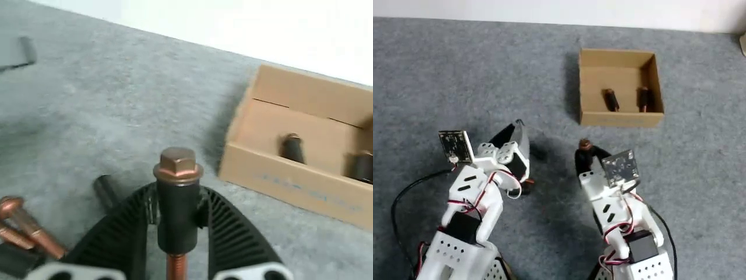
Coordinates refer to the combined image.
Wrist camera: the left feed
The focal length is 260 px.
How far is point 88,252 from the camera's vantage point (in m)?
0.079

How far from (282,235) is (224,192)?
60 millimetres

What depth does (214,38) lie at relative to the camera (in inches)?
17.69

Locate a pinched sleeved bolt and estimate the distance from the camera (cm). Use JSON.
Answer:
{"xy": [177, 218], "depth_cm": 10.9}

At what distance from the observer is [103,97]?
1.106 feet

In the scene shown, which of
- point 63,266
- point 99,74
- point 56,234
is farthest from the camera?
point 99,74

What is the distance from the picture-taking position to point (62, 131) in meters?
0.287

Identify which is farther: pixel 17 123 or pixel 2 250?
pixel 17 123

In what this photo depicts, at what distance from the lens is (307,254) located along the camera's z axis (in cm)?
20.6

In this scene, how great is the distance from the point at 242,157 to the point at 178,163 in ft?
0.426

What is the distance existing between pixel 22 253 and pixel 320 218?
0.236m

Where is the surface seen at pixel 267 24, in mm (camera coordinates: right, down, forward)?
(114, -176, 403)

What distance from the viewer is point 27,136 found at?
0.278 m

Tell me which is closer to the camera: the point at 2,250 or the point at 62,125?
the point at 2,250

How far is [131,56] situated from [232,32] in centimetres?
16.7

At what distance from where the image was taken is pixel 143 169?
25.6cm

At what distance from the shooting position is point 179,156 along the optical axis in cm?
10.6

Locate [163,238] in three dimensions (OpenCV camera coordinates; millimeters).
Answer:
(-13, 43, 115)
